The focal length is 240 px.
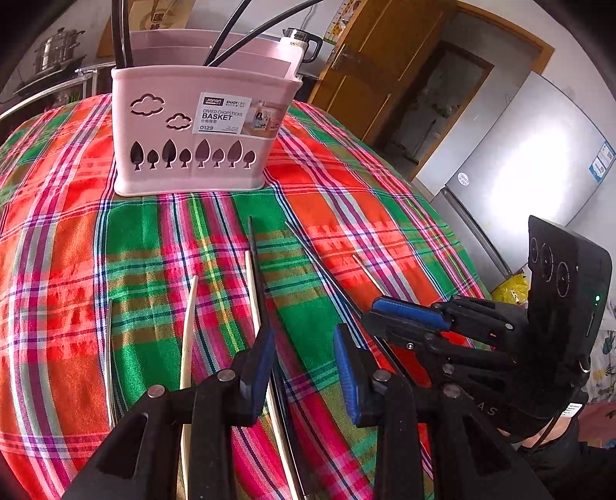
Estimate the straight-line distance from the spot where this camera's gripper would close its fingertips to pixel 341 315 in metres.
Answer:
0.05

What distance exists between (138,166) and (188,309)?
126 mm

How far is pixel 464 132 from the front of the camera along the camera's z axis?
185.6 cm

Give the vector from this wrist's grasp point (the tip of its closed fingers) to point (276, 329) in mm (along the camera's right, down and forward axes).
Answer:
(-18, 3, 12)

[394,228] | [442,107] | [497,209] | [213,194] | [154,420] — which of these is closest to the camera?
[154,420]

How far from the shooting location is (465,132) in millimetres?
1854

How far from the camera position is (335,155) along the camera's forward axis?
331 mm

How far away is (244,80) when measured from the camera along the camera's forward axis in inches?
4.74

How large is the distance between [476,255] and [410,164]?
115.69 inches

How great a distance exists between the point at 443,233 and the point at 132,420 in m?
0.40

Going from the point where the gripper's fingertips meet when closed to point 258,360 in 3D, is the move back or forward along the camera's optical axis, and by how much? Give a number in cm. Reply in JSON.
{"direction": "back", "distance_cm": 4.4}

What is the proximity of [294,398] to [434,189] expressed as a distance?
2956mm

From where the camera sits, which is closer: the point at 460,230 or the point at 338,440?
the point at 338,440

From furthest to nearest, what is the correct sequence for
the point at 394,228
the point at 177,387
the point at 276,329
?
the point at 394,228, the point at 276,329, the point at 177,387

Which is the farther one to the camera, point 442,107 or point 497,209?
point 442,107

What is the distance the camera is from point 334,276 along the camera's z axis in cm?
18.6

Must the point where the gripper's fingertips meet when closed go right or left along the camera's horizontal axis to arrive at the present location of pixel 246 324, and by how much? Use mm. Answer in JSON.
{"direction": "left", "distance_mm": 35}

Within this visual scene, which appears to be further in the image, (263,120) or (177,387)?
(263,120)

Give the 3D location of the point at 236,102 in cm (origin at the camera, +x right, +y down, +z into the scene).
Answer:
(-4.9, -12.0, 13.5)

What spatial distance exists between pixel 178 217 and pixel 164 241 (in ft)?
0.09

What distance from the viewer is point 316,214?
221 mm

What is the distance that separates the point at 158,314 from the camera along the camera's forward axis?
11.6 centimetres

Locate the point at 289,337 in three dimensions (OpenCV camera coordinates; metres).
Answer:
(-0.010, 0.042, 0.143)

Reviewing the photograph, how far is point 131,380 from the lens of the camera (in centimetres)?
8.9

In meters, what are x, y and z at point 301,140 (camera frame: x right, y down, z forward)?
(-0.006, -0.193, 0.320)

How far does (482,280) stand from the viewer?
769 mm

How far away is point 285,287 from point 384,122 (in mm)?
1946
